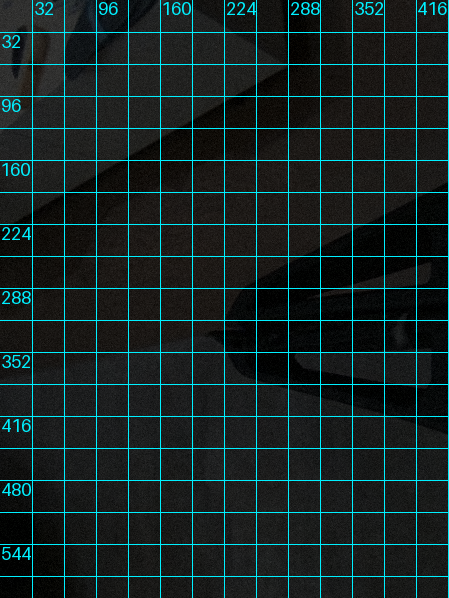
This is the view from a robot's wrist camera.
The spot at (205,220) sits 152 cm from the camera.
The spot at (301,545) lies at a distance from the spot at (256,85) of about 103 cm.
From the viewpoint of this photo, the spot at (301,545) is 120 cm away.
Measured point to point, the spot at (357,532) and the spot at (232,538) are 35 cm apart.
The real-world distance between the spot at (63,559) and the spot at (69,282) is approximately 86 cm.
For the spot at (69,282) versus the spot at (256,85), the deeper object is the spot at (69,282).
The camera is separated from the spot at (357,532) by 111 cm.
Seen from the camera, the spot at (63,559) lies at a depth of 181 cm.
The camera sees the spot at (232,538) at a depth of 134 cm.
